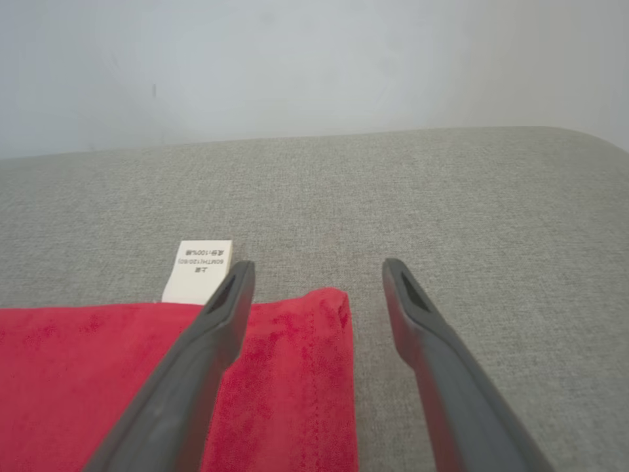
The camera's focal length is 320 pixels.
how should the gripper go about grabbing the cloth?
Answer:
come down over the raised edge near the corner and pinch it gently between the fingers so the fabric doesn't slip or snag.
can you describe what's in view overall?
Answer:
a red piece of fabric with a white label sticking out lies on a grey, woven-looking surface. two dark gripper fingers reach in from the bottom, one on each side of the cloth's right edge. behind it all is a plain pale background.
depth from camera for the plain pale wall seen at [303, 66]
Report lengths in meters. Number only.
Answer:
0.380
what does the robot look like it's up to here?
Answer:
probably picking up or folding fabric
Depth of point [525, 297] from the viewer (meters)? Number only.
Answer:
0.143
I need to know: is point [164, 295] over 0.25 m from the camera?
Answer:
no
